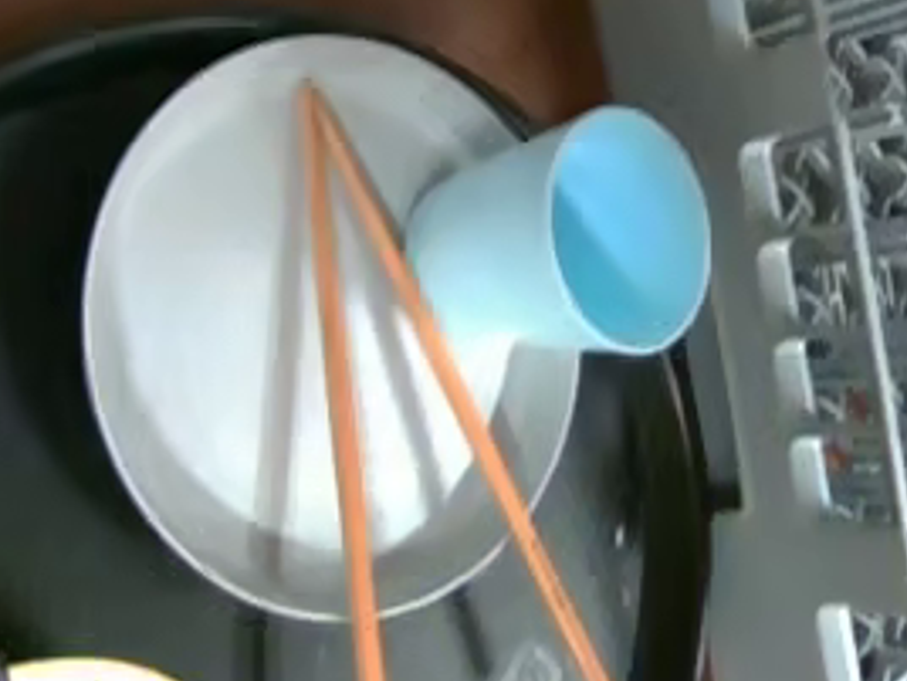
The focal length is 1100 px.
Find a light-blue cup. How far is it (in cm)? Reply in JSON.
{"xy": [614, 282], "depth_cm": 37.3}
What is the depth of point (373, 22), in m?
0.395
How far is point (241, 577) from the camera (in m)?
0.326
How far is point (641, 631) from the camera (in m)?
0.455
